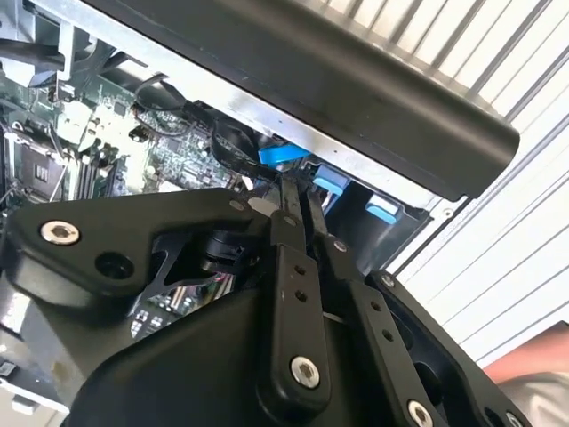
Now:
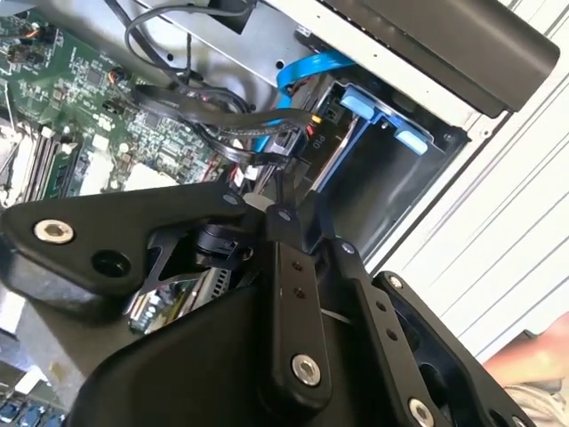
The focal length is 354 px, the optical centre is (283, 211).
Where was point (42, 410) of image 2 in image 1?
hidden
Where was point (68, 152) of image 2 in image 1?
[104, 175]
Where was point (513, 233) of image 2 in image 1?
[531, 242]
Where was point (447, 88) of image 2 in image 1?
[407, 177]
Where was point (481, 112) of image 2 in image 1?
[441, 197]
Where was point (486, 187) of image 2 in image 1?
[502, 198]
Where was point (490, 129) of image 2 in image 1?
[451, 210]
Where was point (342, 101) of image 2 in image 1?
[315, 180]
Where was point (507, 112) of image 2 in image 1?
[466, 197]
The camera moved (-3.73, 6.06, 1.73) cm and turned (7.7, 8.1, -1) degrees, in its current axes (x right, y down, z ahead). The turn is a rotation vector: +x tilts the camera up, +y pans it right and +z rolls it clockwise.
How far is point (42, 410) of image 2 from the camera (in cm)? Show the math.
Same point in image 1: hidden, so can't triangulate
Depth by eye ≈ 33.1 cm
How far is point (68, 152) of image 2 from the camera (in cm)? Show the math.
Same point in image 1: (104, 175)
Lens distortion: small
Without the rotation = (104, 175) rotated by (-7.7, -8.1, 1) degrees = (37, 218)
Shift in y = 218 − 152 = 66 px
Pixels from centre = 218 − 211 = 7 px
Depth = (focal length × move down − pixels from centre × move ahead) / shift = (354 × 6.06 − 7 × 1.73) / 66 = (2145.24 − 12.11) / 66 = 2133.13 / 66 = 32.3 cm
